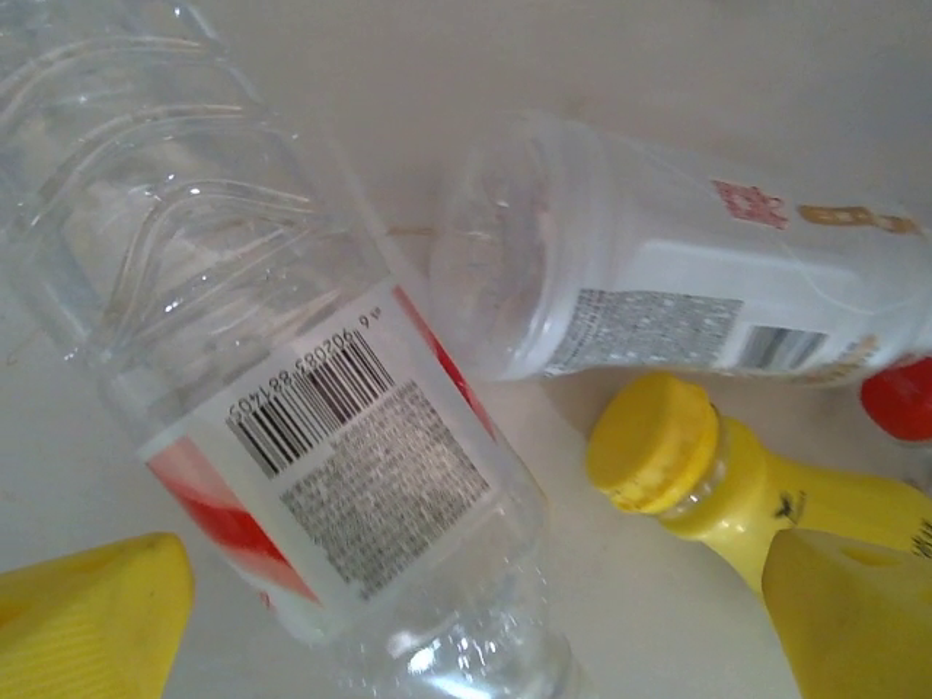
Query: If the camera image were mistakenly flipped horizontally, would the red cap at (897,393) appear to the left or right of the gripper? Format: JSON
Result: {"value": "left"}
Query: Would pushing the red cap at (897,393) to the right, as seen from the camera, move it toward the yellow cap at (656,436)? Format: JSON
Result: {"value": "no"}
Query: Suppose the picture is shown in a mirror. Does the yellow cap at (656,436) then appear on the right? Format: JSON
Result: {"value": "no"}
